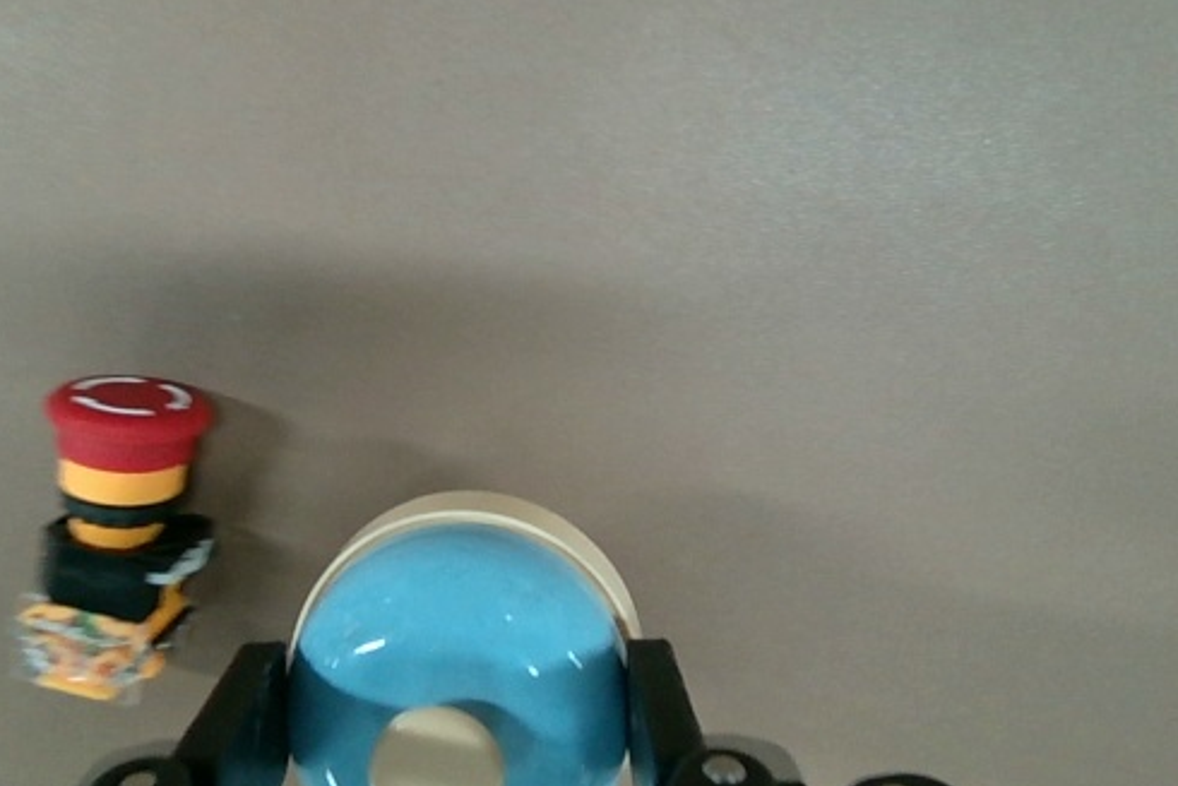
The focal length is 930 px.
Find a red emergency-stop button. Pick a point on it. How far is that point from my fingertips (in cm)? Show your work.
Where the fingertips would meet: at (453, 683), depth ≈ 16.4 cm
Red emergency-stop button: at (121, 424), depth ≈ 21.9 cm
Ahead = object depth - fingertip depth = 21.9 - 16.4 = 5.5 cm
Right of the fingertips ≈ -8.2 cm
Down from the fingertips ≈ -4.1 cm
Straight-line distance = √(ahead² + right² + down²) = √(5.5² + (-8.2)² + (-4.1)²) = 10.7 cm
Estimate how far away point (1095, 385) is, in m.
0.229
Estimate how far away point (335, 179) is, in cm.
23.9
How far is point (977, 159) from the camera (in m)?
0.224
